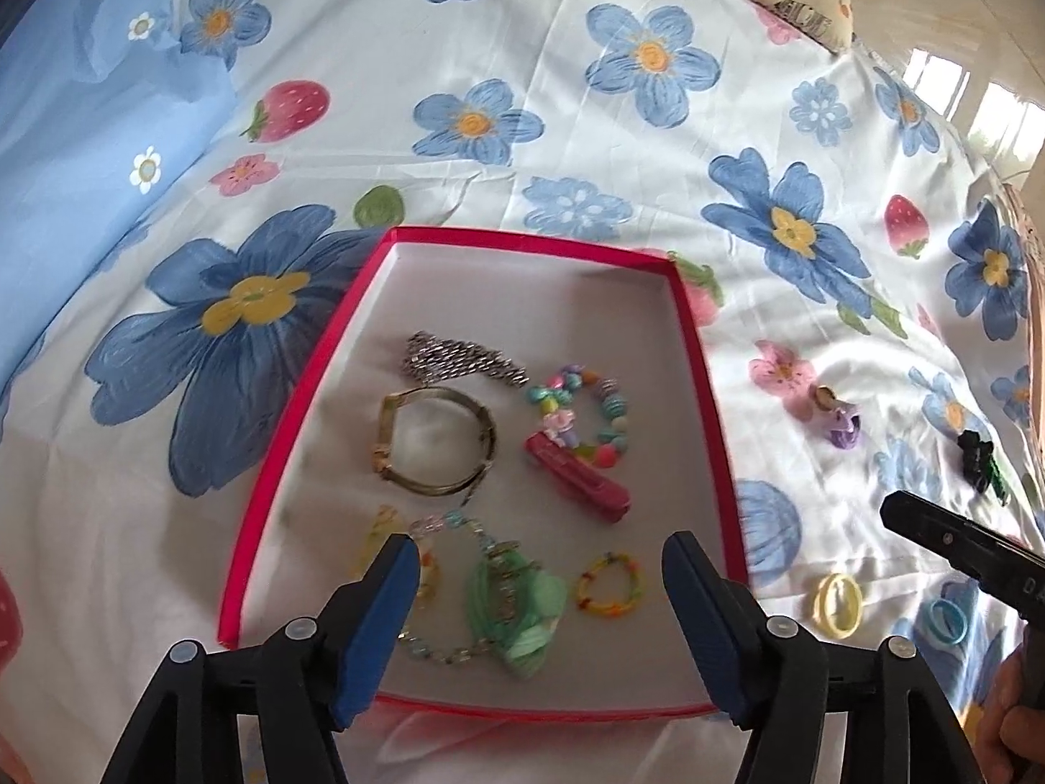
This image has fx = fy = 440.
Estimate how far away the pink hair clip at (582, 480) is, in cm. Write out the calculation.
Physical span: about 6.1 cm
Opposite edges: (525, 439), (626, 512)
Apparent span = sqrt((626 - 525)^2 + (512 - 439)^2) = 125 px
Depth = focal length * physical span / apparent span = 440 * 6.1 / 125 = 21.5 cm
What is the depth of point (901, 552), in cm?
23.5
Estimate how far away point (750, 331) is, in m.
0.354
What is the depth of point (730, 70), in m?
0.394
